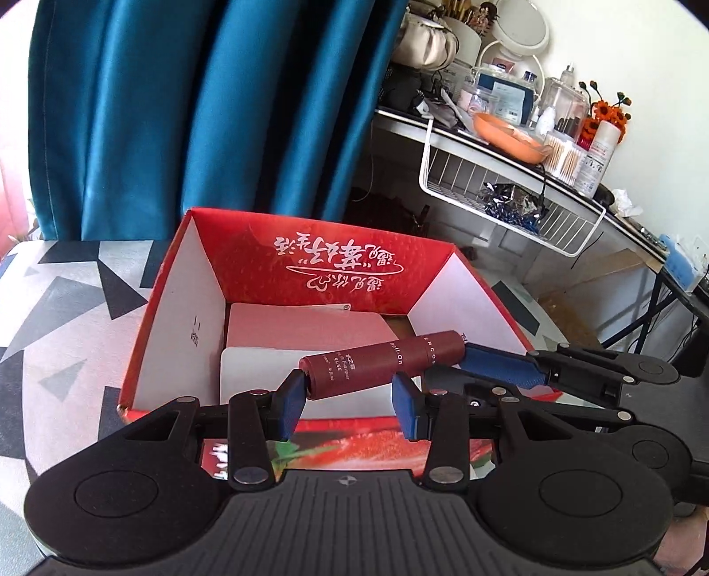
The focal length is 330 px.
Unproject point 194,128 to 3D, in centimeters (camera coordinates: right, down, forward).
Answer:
(-19.3, -21.6, 34.4)

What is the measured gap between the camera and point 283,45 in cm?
29.9

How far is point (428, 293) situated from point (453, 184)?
1.223ft

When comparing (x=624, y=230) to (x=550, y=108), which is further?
(x=550, y=108)

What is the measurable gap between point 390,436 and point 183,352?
151 millimetres

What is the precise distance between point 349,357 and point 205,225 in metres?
0.23

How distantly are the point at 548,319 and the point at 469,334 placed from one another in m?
0.37

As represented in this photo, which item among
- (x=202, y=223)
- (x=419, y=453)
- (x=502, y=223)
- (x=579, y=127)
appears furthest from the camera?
(x=579, y=127)

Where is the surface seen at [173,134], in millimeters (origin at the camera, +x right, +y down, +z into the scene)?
(-216, -204, 331)

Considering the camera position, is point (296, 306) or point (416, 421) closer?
point (416, 421)

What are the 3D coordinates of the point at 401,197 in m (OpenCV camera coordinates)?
(0.167, -0.324, 1.006)

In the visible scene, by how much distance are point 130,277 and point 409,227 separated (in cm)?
73.5

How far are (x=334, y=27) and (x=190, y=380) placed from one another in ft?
1.39

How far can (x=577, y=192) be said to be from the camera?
17.83 inches

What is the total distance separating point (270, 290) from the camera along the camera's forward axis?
0.36m

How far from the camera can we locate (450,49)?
1.461 ft

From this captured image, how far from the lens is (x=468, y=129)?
1.594 feet

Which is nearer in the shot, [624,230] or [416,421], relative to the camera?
[416,421]

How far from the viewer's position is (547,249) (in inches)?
41.02

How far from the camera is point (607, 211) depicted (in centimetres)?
44.4

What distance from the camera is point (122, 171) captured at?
0.33m

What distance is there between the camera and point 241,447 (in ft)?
0.23

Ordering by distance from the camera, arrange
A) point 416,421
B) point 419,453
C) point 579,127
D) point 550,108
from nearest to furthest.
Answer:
point 416,421 < point 419,453 < point 550,108 < point 579,127
